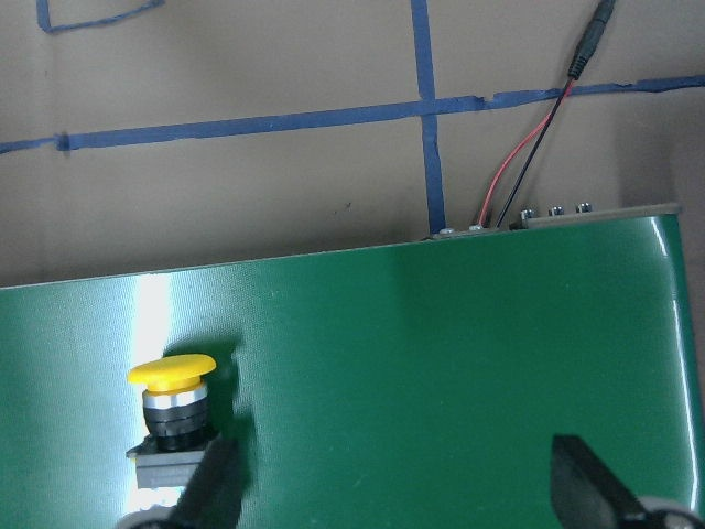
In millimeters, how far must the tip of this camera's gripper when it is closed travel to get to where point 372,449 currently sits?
98

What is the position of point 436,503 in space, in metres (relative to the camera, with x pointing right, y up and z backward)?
(0.040, -0.116, -0.250)

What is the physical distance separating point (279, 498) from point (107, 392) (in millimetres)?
101

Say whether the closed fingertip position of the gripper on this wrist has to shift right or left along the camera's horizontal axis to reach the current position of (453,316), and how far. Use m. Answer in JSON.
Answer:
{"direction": "right", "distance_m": 0.037}

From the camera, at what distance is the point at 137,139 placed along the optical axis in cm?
33.3

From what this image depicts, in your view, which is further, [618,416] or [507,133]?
[507,133]

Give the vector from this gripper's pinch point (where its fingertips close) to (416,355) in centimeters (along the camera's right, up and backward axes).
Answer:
(1.9, 1.3, -9.3)

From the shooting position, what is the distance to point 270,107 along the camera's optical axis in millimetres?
330

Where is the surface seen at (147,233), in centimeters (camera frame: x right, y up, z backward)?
(-13.4, 2.0, -33.1)

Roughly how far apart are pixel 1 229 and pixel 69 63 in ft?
0.387

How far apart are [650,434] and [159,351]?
9.65 inches

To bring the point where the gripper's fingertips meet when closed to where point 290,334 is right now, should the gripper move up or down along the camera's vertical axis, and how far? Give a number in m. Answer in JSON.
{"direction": "up", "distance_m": 0.023}

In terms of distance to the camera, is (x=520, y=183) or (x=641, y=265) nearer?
(x=641, y=265)

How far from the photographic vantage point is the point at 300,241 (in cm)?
32.7

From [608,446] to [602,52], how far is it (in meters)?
0.237

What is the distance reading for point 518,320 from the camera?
0.825 feet

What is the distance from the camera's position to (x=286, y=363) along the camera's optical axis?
0.255 metres

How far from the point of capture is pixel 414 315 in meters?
0.253

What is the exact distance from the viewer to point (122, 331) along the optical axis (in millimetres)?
258

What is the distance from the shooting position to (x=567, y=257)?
0.251 meters

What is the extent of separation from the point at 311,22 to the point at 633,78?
208 millimetres

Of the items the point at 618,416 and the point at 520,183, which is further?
the point at 520,183

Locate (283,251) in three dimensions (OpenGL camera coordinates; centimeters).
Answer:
(-4.5, 0.8, -32.7)

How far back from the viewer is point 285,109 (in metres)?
0.330

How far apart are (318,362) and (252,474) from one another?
64 millimetres
